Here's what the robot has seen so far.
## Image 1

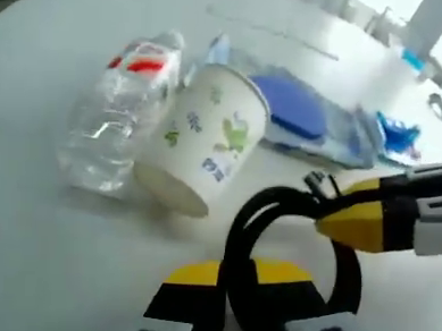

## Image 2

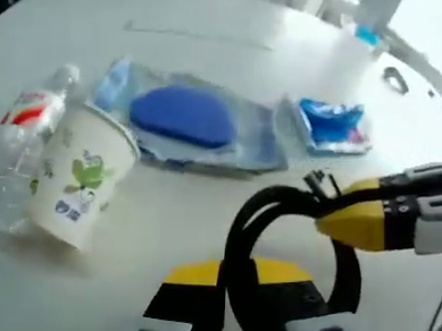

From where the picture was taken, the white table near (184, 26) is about 16.9 in away.
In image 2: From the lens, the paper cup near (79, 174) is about 5.0 in away.
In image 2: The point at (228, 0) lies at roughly 26.8 in from the camera.
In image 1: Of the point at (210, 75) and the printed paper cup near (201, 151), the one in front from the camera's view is the printed paper cup near (201, 151).
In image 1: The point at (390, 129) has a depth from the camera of 11.1 in.
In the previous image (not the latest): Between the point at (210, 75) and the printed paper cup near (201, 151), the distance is 2.1 in.
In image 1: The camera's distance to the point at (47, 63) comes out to 8.1 in.
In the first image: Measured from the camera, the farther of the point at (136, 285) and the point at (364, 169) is the point at (364, 169).
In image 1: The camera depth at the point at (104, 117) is 5.2 in.
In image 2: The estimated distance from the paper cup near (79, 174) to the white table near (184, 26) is 16.4 in.
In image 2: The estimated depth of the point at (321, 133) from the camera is 11.8 in.
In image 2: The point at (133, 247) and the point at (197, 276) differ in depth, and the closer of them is the point at (197, 276).
